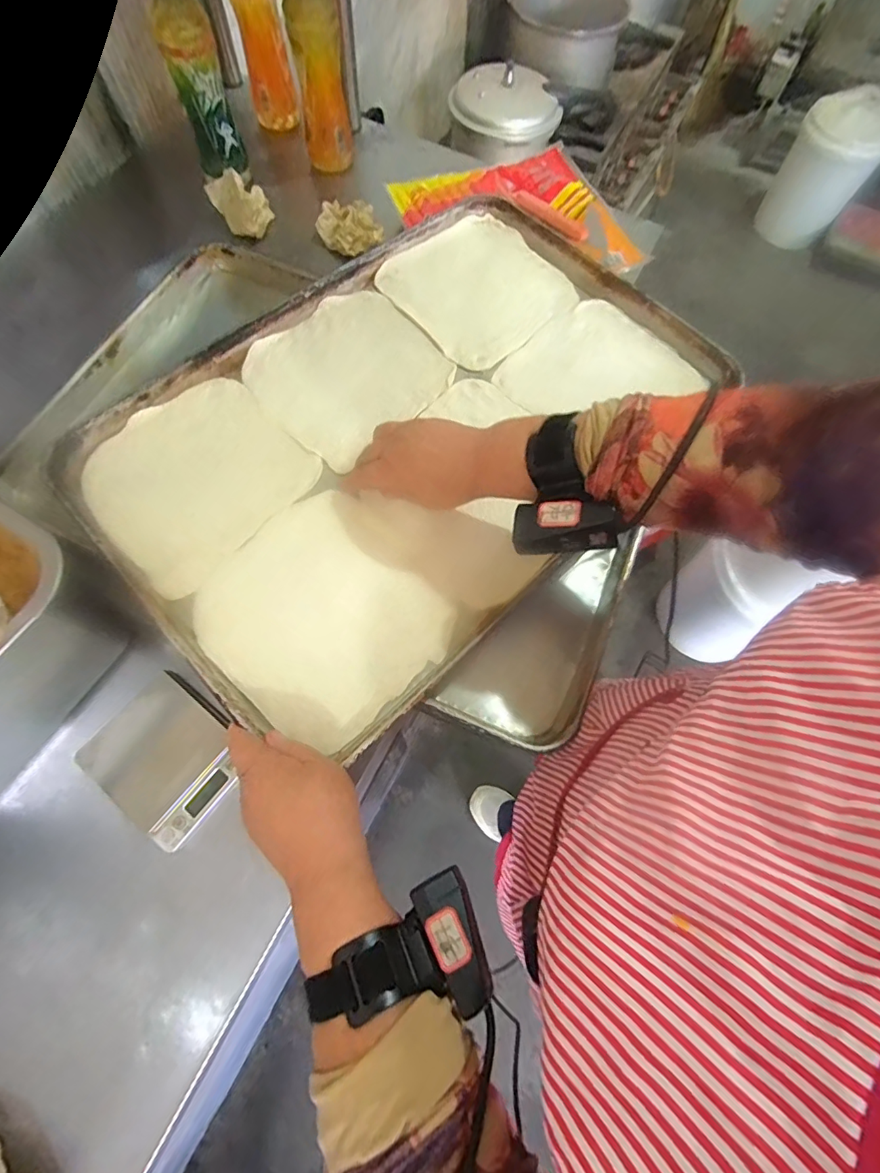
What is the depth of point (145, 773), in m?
0.43
